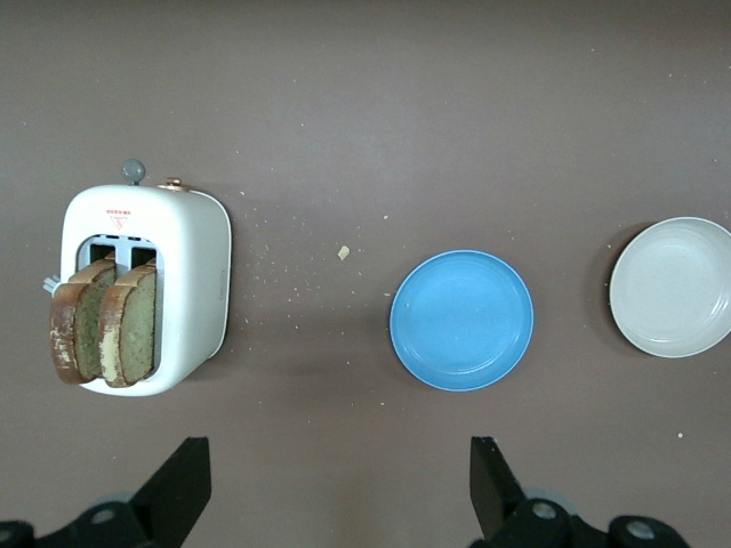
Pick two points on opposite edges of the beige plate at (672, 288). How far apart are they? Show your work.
Real size: about 19.5 cm
Edge pixels: (669, 219), (669, 357)
Size in pixels = 357 - 219 = 138 px
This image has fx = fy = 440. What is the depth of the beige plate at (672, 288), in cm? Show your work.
Depth = focal length * real size / size in pixels = 440 * 19.5 / 138 = 62.2 cm
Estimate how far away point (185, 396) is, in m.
0.63
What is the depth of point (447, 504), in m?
0.67
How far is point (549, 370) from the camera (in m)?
0.64
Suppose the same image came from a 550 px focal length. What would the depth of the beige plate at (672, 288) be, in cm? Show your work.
Depth = focal length * real size / size in pixels = 550 * 19.5 / 138 = 77.7 cm
